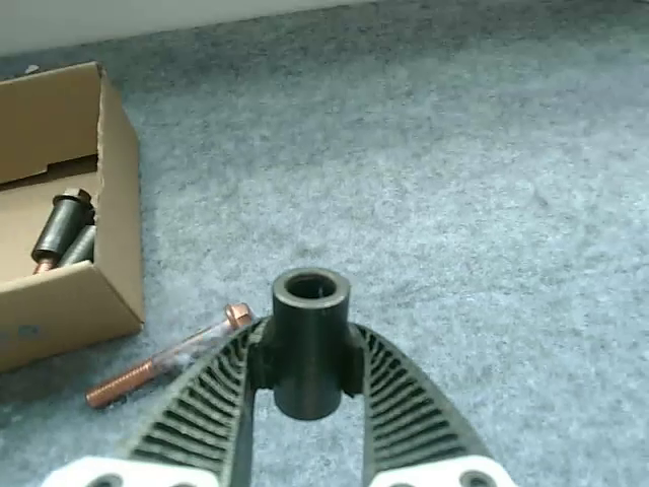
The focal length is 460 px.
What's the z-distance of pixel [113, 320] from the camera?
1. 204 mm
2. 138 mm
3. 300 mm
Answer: 1
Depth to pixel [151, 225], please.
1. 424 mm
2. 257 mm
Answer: 2
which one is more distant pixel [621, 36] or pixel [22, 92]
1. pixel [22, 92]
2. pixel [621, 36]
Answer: 2
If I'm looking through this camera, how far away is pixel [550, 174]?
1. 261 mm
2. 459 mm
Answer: 1
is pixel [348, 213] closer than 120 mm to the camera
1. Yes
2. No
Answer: 2
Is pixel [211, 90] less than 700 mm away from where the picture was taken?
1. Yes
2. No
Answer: 1
